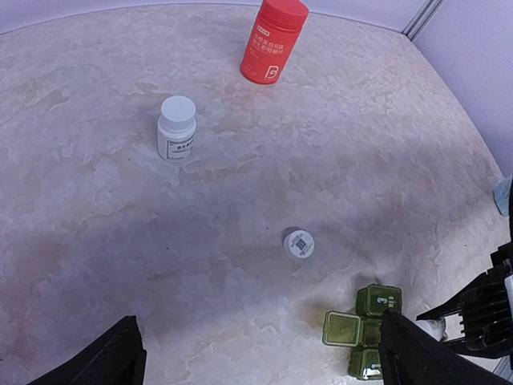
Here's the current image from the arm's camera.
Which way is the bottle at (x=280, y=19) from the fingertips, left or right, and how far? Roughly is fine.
Around 24 mm to the right.
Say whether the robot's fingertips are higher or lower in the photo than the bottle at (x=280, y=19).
The robot's fingertips are lower in the photo.
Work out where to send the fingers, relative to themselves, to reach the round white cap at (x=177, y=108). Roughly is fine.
About 64 mm to the left, 54 mm up and 158 mm forward.
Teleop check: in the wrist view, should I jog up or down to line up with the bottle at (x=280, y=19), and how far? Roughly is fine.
Should be 135 mm up.
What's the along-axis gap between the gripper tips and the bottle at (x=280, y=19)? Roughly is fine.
Something like 244 mm.
